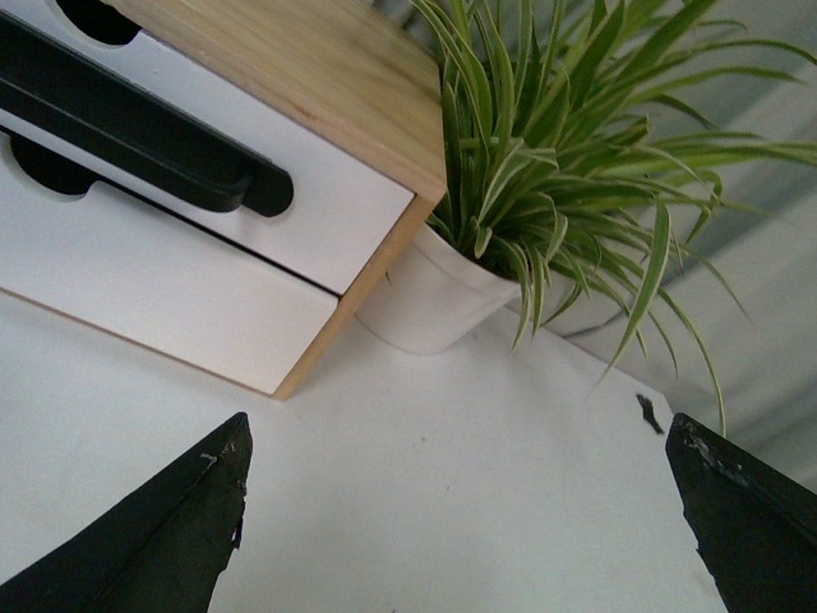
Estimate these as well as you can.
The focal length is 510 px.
Pointing the fingers straight at the spiky green plant at (573, 127) calls for a shift of eleven centimetres to the right and zero centimetres up.
Pointing the fingers straight at the handle at (127, 127) calls for a shift of thirteen centimetres to the left and three centimetres up.
The picture puts the handle at (127, 127) at a depth of twenty-two centimetres.
Measured from the camera, the spiky green plant at (573, 127) is thirty-eight centimetres away.
